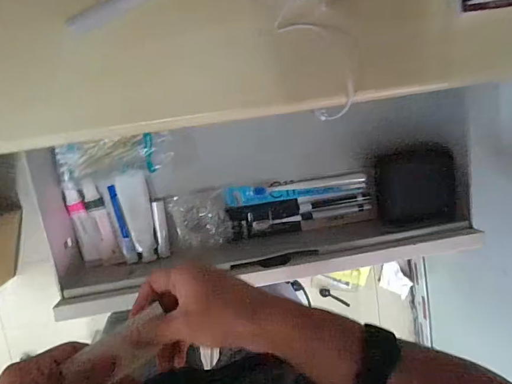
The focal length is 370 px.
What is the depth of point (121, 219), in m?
0.52
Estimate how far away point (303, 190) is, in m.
0.55
